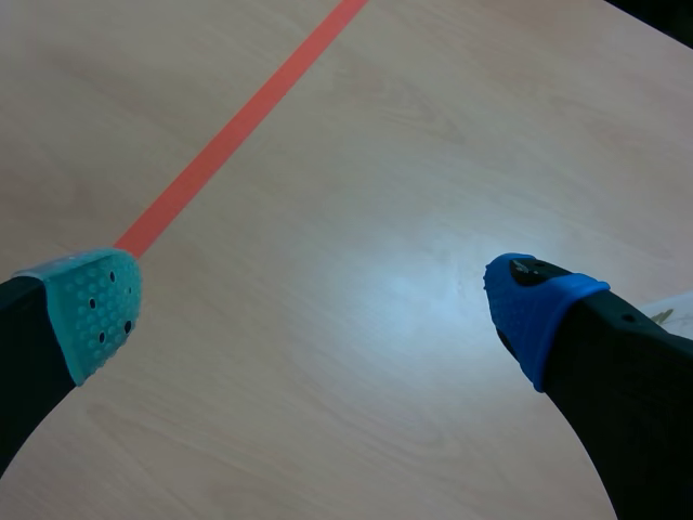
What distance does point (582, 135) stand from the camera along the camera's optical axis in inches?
15.83

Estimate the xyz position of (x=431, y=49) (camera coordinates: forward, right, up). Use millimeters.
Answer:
(409, 76, 202)

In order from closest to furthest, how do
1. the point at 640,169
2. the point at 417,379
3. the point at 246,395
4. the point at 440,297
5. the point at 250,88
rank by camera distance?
the point at 246,395 → the point at 417,379 → the point at 440,297 → the point at 250,88 → the point at 640,169

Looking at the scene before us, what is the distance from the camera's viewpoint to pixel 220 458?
0.26m

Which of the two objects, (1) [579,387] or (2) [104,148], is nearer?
(1) [579,387]

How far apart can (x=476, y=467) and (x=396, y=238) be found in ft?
0.56

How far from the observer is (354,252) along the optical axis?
323 millimetres

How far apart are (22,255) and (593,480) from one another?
0.42m

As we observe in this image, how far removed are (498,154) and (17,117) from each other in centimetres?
38.8

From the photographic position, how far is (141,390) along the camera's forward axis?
26.7 cm

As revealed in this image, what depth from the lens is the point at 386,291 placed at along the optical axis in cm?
31.6

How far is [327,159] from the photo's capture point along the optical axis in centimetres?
34.7

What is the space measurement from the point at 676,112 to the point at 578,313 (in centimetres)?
48.5

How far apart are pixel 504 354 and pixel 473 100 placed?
23.4cm

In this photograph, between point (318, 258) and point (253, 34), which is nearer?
point (318, 258)

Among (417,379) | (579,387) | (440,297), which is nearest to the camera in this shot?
(579,387)

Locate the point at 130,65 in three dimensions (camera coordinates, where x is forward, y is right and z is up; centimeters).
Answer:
(34.7, -18.5, 15.9)

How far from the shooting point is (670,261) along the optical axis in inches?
14.50

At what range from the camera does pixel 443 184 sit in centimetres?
35.7

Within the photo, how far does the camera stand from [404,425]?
0.28 metres

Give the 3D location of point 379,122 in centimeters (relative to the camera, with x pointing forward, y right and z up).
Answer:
(36.8, 2.3, 11.7)

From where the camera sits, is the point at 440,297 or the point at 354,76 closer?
the point at 440,297

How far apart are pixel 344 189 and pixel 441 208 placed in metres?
0.08
